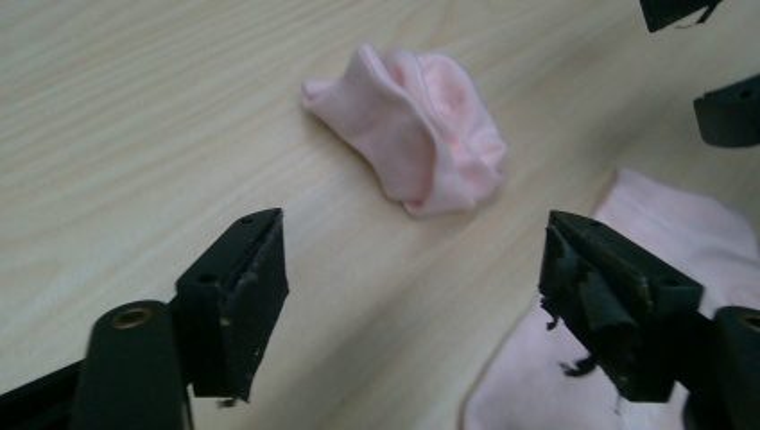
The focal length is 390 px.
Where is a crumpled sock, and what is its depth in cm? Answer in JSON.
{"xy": [422, 126], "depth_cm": 14.2}
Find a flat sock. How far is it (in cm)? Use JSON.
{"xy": [682, 233], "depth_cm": 18.0}
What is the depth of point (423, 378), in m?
0.143
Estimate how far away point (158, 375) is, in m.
0.054
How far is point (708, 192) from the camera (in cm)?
20.3
